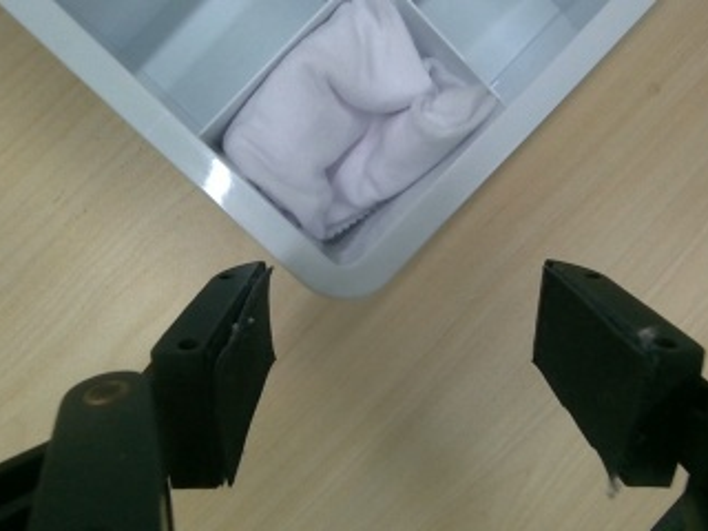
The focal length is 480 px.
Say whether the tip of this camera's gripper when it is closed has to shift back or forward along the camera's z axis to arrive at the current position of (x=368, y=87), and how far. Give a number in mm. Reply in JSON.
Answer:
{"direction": "forward", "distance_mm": 35}

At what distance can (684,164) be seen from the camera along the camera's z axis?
8.65 inches

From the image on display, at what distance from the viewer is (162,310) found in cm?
19.7

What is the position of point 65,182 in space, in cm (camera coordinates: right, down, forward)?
(-11.5, -3.3, 19.0)

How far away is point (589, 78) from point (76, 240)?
229 mm

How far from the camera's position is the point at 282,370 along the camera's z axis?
204mm

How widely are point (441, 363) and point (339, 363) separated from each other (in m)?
0.045

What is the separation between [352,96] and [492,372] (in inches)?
5.37

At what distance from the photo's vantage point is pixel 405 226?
0.125 metres

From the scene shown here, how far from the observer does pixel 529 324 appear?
21.6 cm

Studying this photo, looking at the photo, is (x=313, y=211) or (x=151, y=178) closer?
(x=313, y=211)

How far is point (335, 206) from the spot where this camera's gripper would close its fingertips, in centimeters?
5.6

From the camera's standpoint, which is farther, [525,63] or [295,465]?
[295,465]

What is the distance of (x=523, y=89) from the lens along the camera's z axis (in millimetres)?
126

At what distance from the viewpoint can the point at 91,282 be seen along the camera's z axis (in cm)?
19.4

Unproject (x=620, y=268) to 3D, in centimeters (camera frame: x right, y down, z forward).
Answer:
(12.3, 0.1, 21.9)

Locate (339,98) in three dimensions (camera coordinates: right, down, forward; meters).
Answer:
(-0.004, -0.052, 0.150)

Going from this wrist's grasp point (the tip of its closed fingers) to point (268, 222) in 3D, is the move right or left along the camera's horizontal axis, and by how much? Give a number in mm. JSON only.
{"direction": "left", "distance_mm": 33}

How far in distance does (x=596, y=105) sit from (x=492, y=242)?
7.7 cm

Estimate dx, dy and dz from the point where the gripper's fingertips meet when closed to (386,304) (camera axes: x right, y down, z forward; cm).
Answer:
(0.3, 1.0, 9.5)

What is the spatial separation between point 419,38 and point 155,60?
0.105m

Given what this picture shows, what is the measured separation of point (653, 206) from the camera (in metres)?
0.219

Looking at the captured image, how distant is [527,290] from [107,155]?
18.6 cm

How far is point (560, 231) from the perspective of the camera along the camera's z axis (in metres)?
0.214

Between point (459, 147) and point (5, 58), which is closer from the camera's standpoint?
point (459, 147)
